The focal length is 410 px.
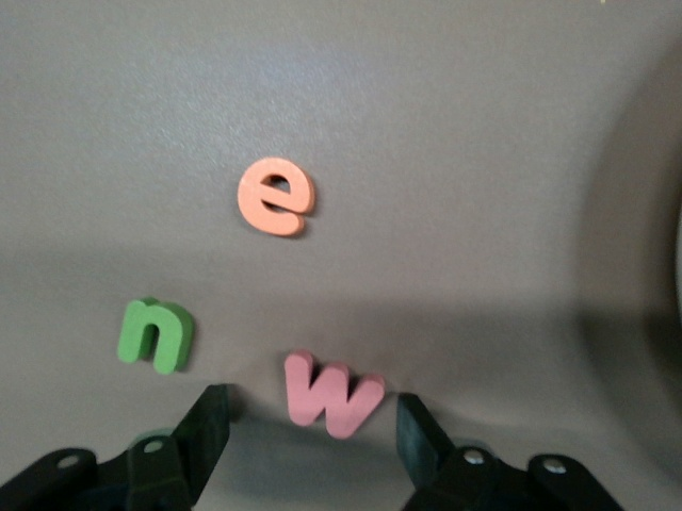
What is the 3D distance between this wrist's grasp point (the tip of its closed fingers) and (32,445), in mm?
116

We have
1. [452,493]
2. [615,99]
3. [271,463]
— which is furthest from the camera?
[271,463]

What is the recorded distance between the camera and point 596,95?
0.14 metres

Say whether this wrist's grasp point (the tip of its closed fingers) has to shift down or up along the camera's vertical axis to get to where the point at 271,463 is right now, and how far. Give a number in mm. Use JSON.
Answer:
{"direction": "down", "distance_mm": 19}

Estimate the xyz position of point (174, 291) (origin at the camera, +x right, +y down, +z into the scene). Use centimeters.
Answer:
(-6.4, 1.3, 15.6)

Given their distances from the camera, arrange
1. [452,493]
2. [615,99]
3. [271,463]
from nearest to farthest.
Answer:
[452,493] → [615,99] → [271,463]

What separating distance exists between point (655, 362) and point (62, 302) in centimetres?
21.8

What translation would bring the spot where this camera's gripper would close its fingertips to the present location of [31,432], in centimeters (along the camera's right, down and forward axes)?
(-11.5, 1.1, 0.1)

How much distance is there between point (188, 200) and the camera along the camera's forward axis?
15.3 cm

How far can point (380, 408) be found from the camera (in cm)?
15.0

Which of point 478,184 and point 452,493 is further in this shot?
point 478,184

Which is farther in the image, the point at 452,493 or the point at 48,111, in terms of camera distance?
the point at 48,111

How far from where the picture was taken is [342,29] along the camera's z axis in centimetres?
14.4

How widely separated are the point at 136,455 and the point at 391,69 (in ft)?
0.47

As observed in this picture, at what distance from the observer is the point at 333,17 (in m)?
0.14

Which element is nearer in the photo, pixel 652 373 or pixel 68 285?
pixel 652 373

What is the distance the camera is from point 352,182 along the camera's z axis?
0.481 ft

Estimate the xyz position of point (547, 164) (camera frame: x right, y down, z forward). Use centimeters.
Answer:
(6.9, -3.1, 13.9)

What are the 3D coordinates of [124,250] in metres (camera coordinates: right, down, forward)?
(-0.084, -0.003, 0.157)

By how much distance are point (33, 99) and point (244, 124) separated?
0.278 feet

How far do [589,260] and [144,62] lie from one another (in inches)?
6.86

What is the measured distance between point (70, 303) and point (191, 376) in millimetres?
56

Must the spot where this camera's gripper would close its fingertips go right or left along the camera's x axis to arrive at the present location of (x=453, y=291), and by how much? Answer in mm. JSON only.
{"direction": "right", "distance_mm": 49}

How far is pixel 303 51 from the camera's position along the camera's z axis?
146 mm

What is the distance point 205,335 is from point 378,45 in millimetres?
123

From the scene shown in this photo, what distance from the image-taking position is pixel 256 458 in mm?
156

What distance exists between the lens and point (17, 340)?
16.3cm
